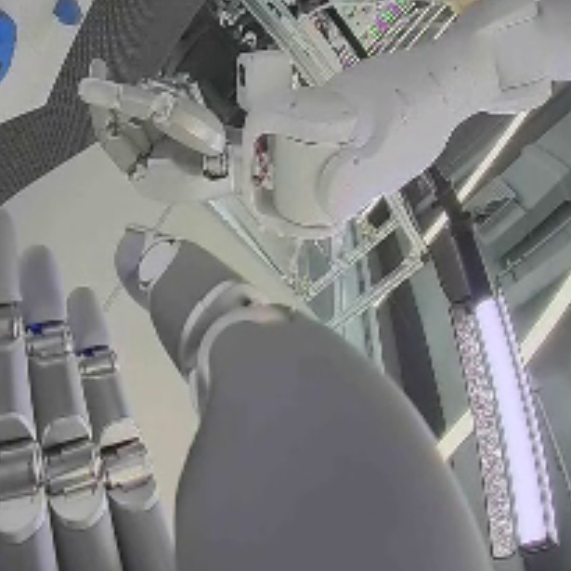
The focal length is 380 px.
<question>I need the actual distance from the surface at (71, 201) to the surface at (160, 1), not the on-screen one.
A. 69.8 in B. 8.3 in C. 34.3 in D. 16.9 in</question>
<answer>C.</answer>
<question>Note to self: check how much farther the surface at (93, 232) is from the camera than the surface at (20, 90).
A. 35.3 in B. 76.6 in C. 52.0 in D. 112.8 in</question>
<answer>A.</answer>
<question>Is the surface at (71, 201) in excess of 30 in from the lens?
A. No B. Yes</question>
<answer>B.</answer>
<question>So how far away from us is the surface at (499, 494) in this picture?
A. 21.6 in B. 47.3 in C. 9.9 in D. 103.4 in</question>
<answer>A.</answer>
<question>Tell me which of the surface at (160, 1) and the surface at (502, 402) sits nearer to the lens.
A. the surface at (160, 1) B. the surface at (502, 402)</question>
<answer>A.</answer>
